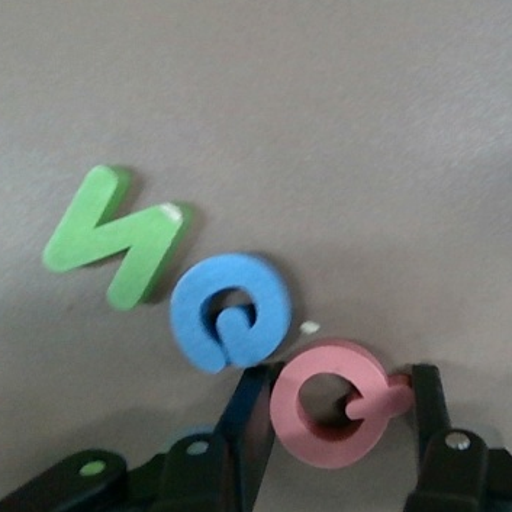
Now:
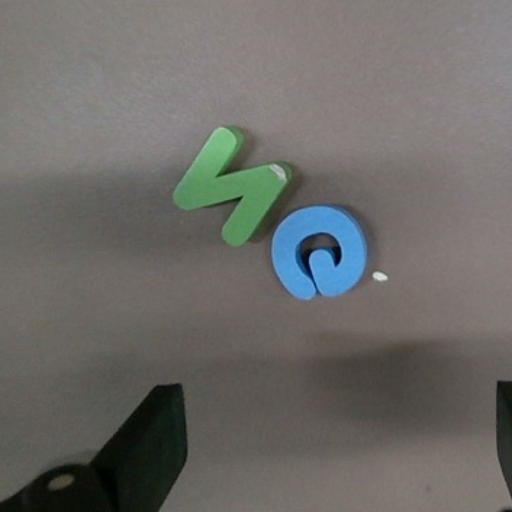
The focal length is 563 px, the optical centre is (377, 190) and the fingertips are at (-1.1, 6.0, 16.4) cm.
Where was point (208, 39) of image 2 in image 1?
[78, 68]
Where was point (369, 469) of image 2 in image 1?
out of view
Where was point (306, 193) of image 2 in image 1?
[210, 237]
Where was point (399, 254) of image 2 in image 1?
[328, 302]
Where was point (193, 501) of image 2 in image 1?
out of view
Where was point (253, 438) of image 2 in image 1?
out of view
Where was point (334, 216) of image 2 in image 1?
[246, 266]
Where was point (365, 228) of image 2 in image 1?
[285, 275]
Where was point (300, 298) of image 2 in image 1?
[208, 371]
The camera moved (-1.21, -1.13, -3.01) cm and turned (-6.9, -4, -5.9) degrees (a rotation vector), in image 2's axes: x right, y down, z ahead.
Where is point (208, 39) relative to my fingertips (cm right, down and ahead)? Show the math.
Match in image 1: (78, 68)
Lens distortion: small
Corrected for the turn = (78, 68) rotated by (6.9, 4, 5.9) degrees = (134, -28)
Shift in x = 134 − 208 = -74 px
Pixels from centre = 134 − 377 = -243 px
Depth = (focal length × move right − pixels from centre × move ahead) / shift = (563 × (-1.21) − (-243) × (-3.01)) / (-74) = (-681.23 − 731.43) / (-74) = -1412.66 / (-74) = 19.1 cm
Right of the camera = (x − centre x) × depth / focal length = (208 − 377) × 19.1 / 563 = -5.7 cm
Down from the camera = (y − centre y) × depth / focal length = (39 − 190) × 19.1 / 563 = -5.1 cm
From the fingertips = (right, down, depth) − fingertips = (-5.7, -5.1, 19.1) − (-1.1, 6.0, 16.4) = (-4.6, -11.1, 2.7) cm
Would the fingertips close on that exact spot? no
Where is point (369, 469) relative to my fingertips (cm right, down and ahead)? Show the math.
Match in image 1: out of view, so can't triangulate
Estimated depth ≈ 20.1 cm
Right of the camera = (x − centre x) × depth / focal length = (369 − 377) × 20.1 / 563 = -0.3 cm
Down from the camera = (y − centre y) × depth / focal length = (469 − 190) × 20.1 / 563 = 10.0 cm
From the fingertips = (right, down, depth) − fingertips = (-0.3, 10.0, 20.1) − (-1.1, 6.0, 16.4) = (0.8, 4.0, 3.7) cm
Would the fingertips close on that exact spot? no
